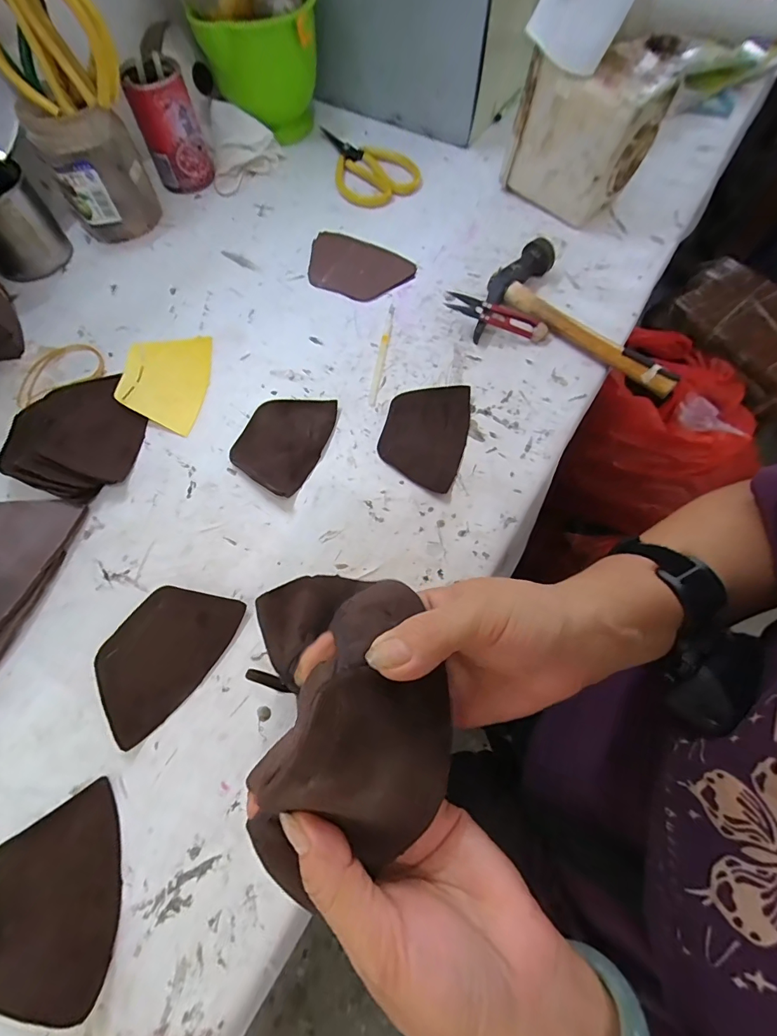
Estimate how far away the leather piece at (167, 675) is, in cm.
30.5
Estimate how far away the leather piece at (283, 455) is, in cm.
37.3
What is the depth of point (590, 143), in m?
0.41
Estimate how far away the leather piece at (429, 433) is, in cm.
37.7
